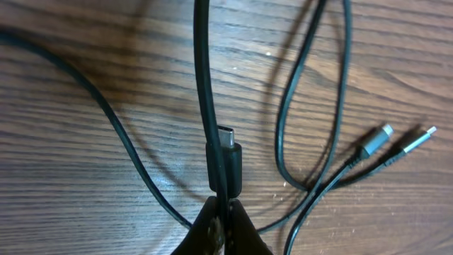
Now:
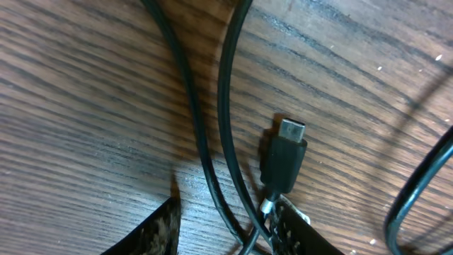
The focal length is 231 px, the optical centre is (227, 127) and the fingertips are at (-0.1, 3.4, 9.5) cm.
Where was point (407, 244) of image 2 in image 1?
[306, 179]
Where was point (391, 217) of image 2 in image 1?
[277, 162]
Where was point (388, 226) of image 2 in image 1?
[279, 169]
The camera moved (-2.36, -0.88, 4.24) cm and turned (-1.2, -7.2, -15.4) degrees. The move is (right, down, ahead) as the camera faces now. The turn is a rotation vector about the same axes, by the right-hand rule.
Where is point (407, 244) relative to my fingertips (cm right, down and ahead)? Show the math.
Match in image 1: (306, 179)
Lens distortion: small
Without the rotation = (306, 179) rotated by (1.2, 7.2, 15.4) degrees = (322, 200)
Parallax in x = 322 - 407 = -85 px
Pixels from centre = 322 - 227 = 95 px
Depth = (focal length · move right - pixels from centre · move ahead) / parallax = (231 · (-2.36) - 95 · 4.24) / (-85) = (-545.16 - 402.8) / (-85) = -947.96 / (-85) = 11.2 cm
Right of the camera = (x - centre x) · depth / focal length = (407 - 227) · 11.2 / 231 = 8.7 cm
Down from the camera = (y - centre y) · depth / focal length = (244 - 127) · 11.2 / 231 = 5.7 cm
From the fingertips = (right, down, depth) - fingertips = (8.7, 5.7, 11.2) - (-0.1, 3.4, 9.5) = (8.8, 2.3, 1.7) cm
Between the fingers? no
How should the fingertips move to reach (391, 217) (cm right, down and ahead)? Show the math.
Match in image 1: (277, 162)
Lens distortion: small
Without the rotation = (277, 162) rotated by (1.2, 7.2, 15.4) degrees = (297, 175)
Parallax in x = 297 - 391 = -94 px
Pixels from centre = 297 - 227 = 70 px
Depth = (focal length · move right - pixels from centre · move ahead) / parallax = (231 · (-2.36) - 70 · 4.24) / (-94) = (-545.16 - 296.8) / (-94) = -841.96 / (-94) = 9.0 cm
Right of the camera = (x - centre x) · depth / focal length = (391 - 227) · 9.0 / 231 = 6.4 cm
Down from the camera = (y - centre y) · depth / focal length = (217 - 127) · 9.0 / 231 = 3.5 cm
From the fingertips = (right, down, depth) - fingertips = (6.4, 3.5, 9.0) - (-0.1, 3.4, 9.5) = (6.5, 0.1, -0.5) cm
Between the fingers? no
